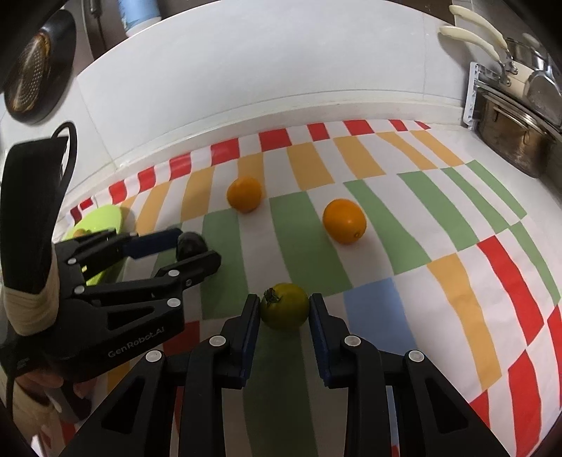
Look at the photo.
1. Suppose the green tomato @ (285, 307) and the dark fruit @ (190, 245) traded spots. Would the green tomato @ (285, 307) then be farther from the camera than the dark fruit @ (190, 245)?
Yes.
2. When the dark fruit @ (190, 245) is dragged toward the photo's centre, which side of it leads, left or right?
Right.
3. If the camera were pointing due north, would the green tomato @ (285, 307) be west or east of the dark fruit @ (190, 245)?
East.
4. Considering only the green tomato @ (285, 307) and the dark fruit @ (190, 245), is the dark fruit @ (190, 245) in the foreground or the background?
The background.
5. Swinging the camera left or right would put the green plate @ (104, 218) farther from the centre of view. Which is it?
Right.
